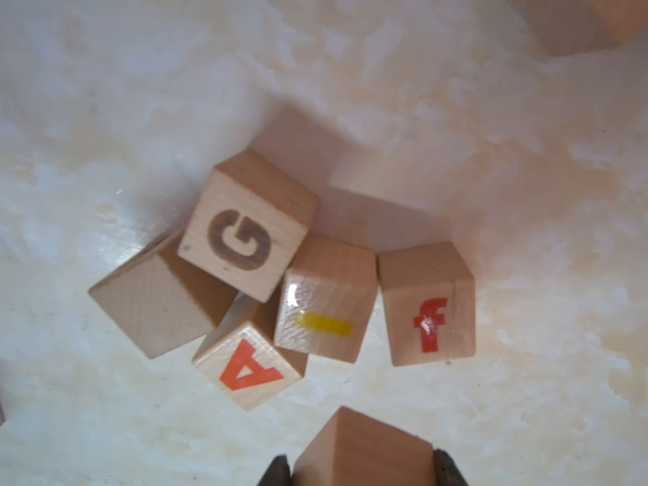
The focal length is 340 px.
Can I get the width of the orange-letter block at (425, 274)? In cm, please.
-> 2.9 cm
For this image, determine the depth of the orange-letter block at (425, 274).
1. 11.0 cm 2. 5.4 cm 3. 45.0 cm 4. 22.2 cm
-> 1
